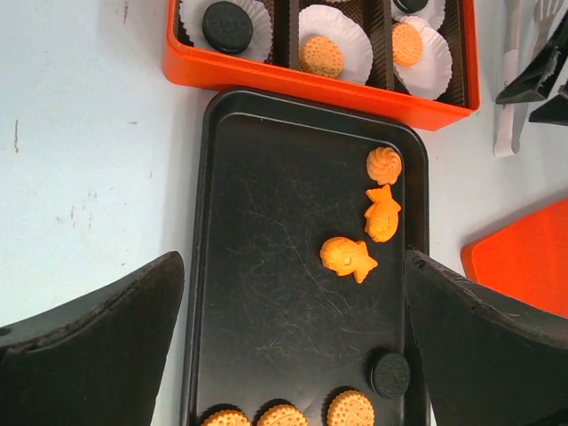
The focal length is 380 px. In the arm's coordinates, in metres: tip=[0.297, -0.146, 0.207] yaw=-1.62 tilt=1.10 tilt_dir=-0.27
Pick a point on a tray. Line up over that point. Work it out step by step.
Tray: at (290, 327)
Spot straight below the gripper: (203, 270)
Error right in the picture ≈ 0.082 m
Error up in the picture ≈ -0.051 m
Picture right, in the arm's axes = (cos(yaw), sin(yaw)) = (cos(-1.62), sin(-1.62)) = (-0.049, -0.999)
Picture up, in the arm's axes = (-sin(yaw), cos(yaw)) = (0.999, -0.049)
Move = error right · picture right + error up · picture up = 0.082 · (-0.049, -0.999) + (-0.051) · (0.999, -0.049) = (-0.055, -0.079) m
Target = tip + move = (0.297, -0.146) + (-0.055, -0.079) = (0.242, -0.225) m
Distance to move = √((-0.055)² + (-0.079)²) = 0.096 m
Already lined up (within 0.02 m)? 0.096 ≥ 0.02, so no
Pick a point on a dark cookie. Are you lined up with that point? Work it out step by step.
Dark cookie: at (227, 24)
Spot straight below the gripper: (203, 270)
Error right in the picture ≈ 0.009 m
Error up in the picture ≈ 0.220 m
Picture right, in the arm's axes = (cos(yaw), sin(yaw)) = (cos(-1.62), sin(-1.62)) = (-0.049, -0.999)
Picture up, in the arm's axes = (-sin(yaw), cos(yaw)) = (0.999, -0.049)
Move = error right · picture right + error up · picture up = 0.009 · (-0.049, -0.999) + 0.220 · (0.999, -0.049) = (0.219, -0.020) m
Target = tip + move = (0.297, -0.146) + (0.219, -0.020) = (0.516, -0.166) m
Distance to move = √(0.219² + (-0.020)²) = 0.220 m
Lined up (within 0.02 m)? 0.220 ≥ 0.02, so no
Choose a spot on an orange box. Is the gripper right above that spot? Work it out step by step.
Orange box: at (201, 68)
Spot straight below the gripper: (203, 270)
Error right in the picture ≈ -0.015 m
Error up in the picture ≈ 0.161 m
Picture right, in the arm's axes = (cos(yaw), sin(yaw)) = (cos(-1.62), sin(-1.62)) = (-0.049, -0.999)
Picture up, in the arm's axes = (-sin(yaw), cos(yaw)) = (0.999, -0.049)
Move = error right · picture right + error up · picture up = -0.015 · (-0.049, -0.999) + 0.161 · (0.999, -0.049) = (0.162, 0.007) m
Target = tip + move = (0.297, -0.146) + (0.162, 0.007) = (0.459, -0.139) m
Distance to move = √(0.162² + 0.007²) = 0.162 m
Lined up (within 0.02 m)? 0.162 ≥ 0.02, so no
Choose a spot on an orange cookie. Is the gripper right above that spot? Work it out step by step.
Orange cookie: at (406, 35)
Spot straight below the gripper: (203, 270)
Error right in the picture ≈ 0.211 m
Error up in the picture ≈ 0.264 m
Picture right, in the arm's axes = (cos(yaw), sin(yaw)) = (cos(-1.62), sin(-1.62)) = (-0.049, -0.999)
Picture up, in the arm's axes = (-sin(yaw), cos(yaw)) = (0.999, -0.049)
Move = error right · picture right + error up · picture up = 0.211 · (-0.049, -0.999) + 0.264 · (0.999, -0.049) = (0.253, -0.224) m
Target = tip + move = (0.297, -0.146) + (0.253, -0.224) = (0.550, -0.370) m
Distance to move = √(0.253² + (-0.224)²) = 0.338 m
Lined up (within 0.02 m)? 0.338 ≥ 0.02, so no
